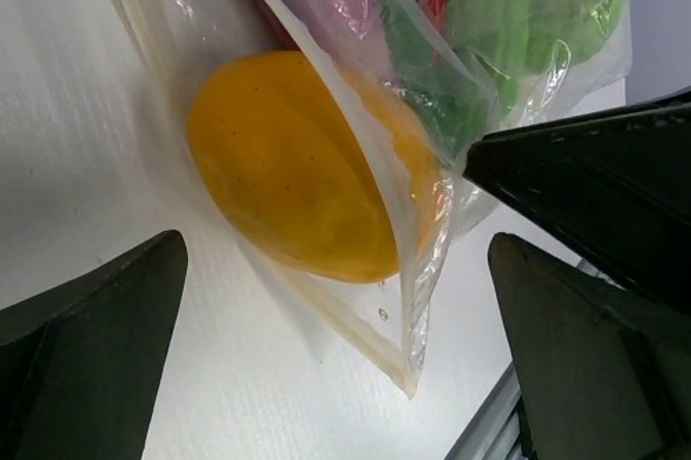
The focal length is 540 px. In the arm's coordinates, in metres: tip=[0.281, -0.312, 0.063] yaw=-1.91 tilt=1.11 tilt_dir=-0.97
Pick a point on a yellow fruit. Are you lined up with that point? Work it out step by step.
Yellow fruit: pixel (277, 152)
Spot straight below the gripper: (311, 244)
Error right in the picture: about -0.010 m
Error up in the picture: about 0.026 m
Picture right, in the arm's axes = (cos(yaw), sin(yaw)) = (cos(-1.91), sin(-1.91)) = (-0.333, -0.943)
Picture up, in the arm's axes = (-sin(yaw), cos(yaw)) = (0.943, -0.333)
Move = error right * picture right + error up * picture up = -0.010 * (-0.333, -0.943) + 0.026 * (0.943, -0.333) = (0.028, 0.001) m
Goal = tip + move = (0.281, -0.312) + (0.028, 0.001) = (0.309, -0.311) m
Length of the move = sqrt(0.028^2 + 0.001^2) = 0.028 m
Lined up (within 0.02 m)? 0.028 >= 0.02, so no
